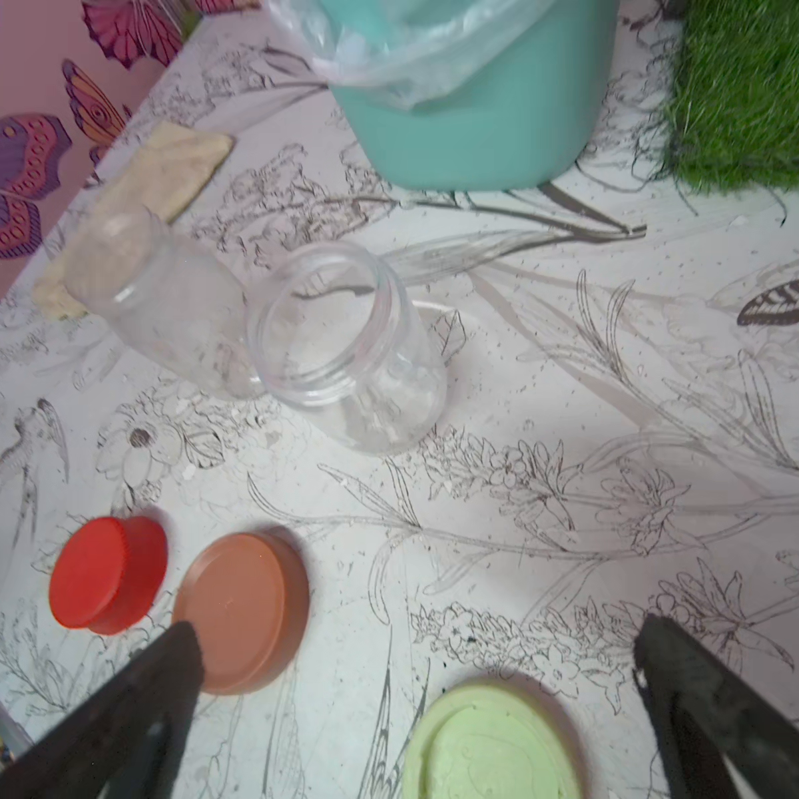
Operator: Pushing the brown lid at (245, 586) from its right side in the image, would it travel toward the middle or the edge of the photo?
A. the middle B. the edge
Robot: B.
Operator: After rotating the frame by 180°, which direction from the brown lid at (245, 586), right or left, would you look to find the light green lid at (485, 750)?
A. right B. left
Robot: B.
